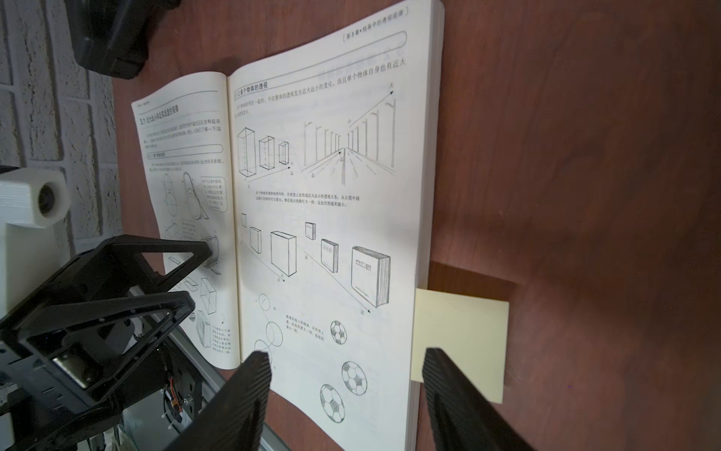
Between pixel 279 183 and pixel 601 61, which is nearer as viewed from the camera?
pixel 601 61

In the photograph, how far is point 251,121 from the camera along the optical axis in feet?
0.711

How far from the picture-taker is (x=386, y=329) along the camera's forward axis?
0.521ft

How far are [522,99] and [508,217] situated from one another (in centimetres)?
5.2

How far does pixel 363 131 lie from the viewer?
0.513 ft

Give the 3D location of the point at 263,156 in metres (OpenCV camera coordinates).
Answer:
(-0.072, -0.051, 0.214)

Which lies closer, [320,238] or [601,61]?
[601,61]

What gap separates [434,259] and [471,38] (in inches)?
4.36

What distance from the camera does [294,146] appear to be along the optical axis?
0.631 ft

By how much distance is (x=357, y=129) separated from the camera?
16.0cm

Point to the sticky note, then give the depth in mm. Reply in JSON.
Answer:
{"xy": [464, 336], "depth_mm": 133}

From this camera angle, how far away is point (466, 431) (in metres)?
0.073

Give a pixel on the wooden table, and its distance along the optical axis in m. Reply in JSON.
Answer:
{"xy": [586, 156], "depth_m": 0.108}

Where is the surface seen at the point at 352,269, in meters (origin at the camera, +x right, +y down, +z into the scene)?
(0.002, 0.031, 0.173)

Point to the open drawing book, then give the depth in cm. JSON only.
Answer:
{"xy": [332, 156], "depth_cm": 17.4}

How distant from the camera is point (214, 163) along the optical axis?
0.239 m

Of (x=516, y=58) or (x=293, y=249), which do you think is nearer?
(x=516, y=58)

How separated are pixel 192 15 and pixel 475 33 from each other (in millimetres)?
298

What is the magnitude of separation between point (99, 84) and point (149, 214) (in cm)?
31.0

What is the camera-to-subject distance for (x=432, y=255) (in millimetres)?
152
